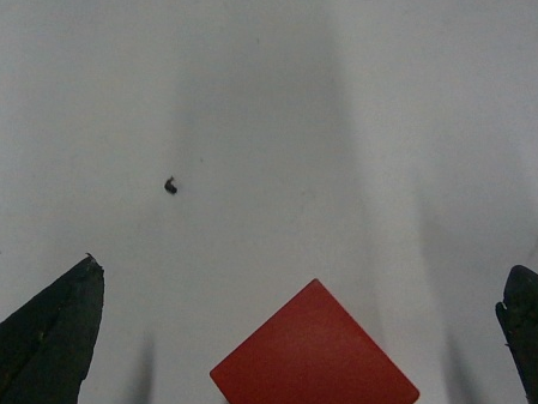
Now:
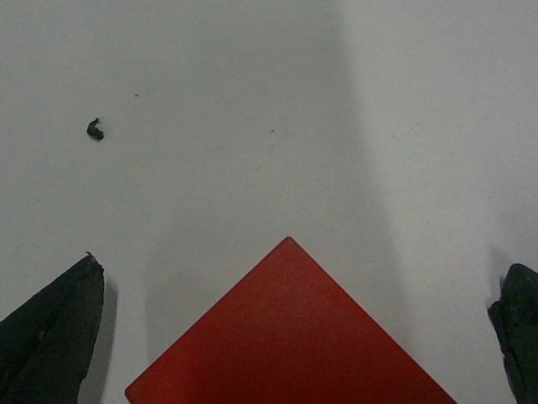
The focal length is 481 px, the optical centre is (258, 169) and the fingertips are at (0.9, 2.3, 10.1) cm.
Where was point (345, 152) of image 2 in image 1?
[356, 213]
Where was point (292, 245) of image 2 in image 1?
[318, 284]
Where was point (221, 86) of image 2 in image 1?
[264, 160]
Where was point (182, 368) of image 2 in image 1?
[244, 362]
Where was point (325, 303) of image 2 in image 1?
[339, 327]
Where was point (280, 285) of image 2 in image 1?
[309, 314]
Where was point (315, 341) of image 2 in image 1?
[332, 352]
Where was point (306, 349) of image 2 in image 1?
[325, 354]
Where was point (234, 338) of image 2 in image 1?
[277, 349]
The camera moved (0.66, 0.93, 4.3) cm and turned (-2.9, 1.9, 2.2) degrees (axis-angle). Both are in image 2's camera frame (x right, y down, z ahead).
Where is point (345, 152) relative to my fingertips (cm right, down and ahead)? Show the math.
Same point in image 1: (356, 213)
Lens distortion: small
Corrected for the turn = (356, 213) rotated by (2.9, -1.9, -2.2) degrees = (340, 185)
Parallax in y = 185 - 152 = 33 px
Pixels from centre = 185 - 169 = 16 px
Depth = (focal length * move down - pixels from centre * move ahead) / parallax = (481 * 0.93 - 16 * 4.3) / 33 = (447.33 - 68.8) / 33 = 378.53 / 33 = 11.5 cm
Right of the camera = (x - centre x) * depth / focal length = (345 - 258) * 11.5 / 481 = 2.1 cm
Down from the camera = (y - centre y) * depth / focal length = (152 - 169) * 11.5 / 481 = -0.4 cm
From the fingertips = (right, down, depth) - fingertips = (2.1, -0.4, 11.5) - (0.9, 2.3, 10.1) = (1.2, -2.7, 1.4) cm
If I closed now, would that point be between the fingertips? no
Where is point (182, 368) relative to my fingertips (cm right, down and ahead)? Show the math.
Same point in image 1: (244, 362)
Lens distortion: small
Corrected for the turn = (244, 362) rotated by (2.9, -1.9, -2.2) degrees = (235, 335)
Parallax in x = 235 - 182 = 53 px
Pixels from centre = 235 - 258 = -23 px
Depth = (focal length * move right - pixels from centre * move ahead) / parallax = (481 * 0.66 - (-23) * 4.3) / 53 = (317.46 - (-98.9)) / 53 = 416.36 / 53 = 7.9 cm
Right of the camera = (x - centre x) * depth / focal length = (182 - 258) * 7.9 / 481 = -1.2 cm
Down from the camera = (y - centre y) * depth / focal length = (368 - 169) * 7.9 / 481 = 3.3 cm
From the fingertips = (right, down, depth) - fingertips = (-1.2, 3.3, 7.9) - (0.9, 2.3, 10.1) = (-2.1, 1.0, -2.2) cm
If I closed now, would that point be between the fingertips? maybe
